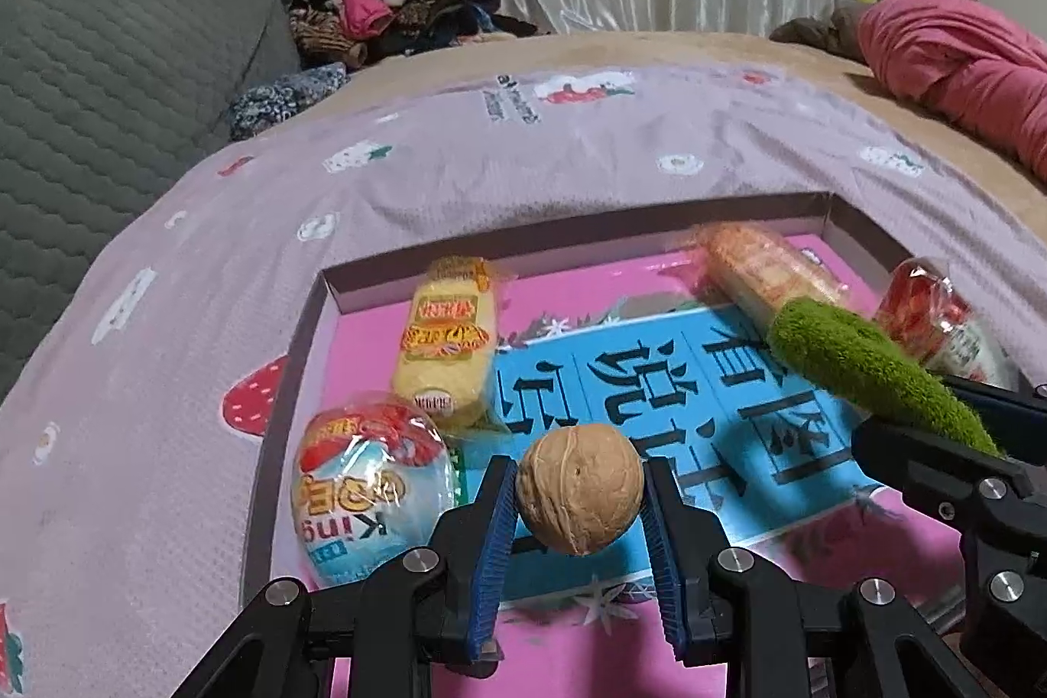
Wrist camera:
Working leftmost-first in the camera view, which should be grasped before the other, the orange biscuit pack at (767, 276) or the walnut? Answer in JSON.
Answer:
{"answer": "the walnut"}
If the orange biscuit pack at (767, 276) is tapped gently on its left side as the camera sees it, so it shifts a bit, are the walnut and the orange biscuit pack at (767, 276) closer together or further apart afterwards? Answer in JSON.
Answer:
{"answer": "further apart"}
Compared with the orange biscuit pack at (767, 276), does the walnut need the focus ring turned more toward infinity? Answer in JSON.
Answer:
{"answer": "no"}
